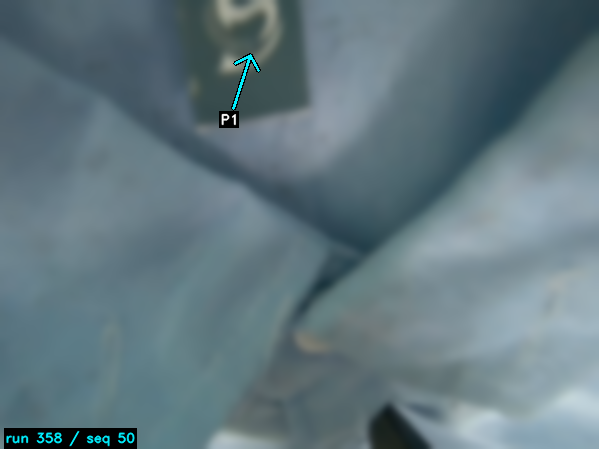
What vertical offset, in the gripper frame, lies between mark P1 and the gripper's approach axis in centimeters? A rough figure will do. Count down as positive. -10
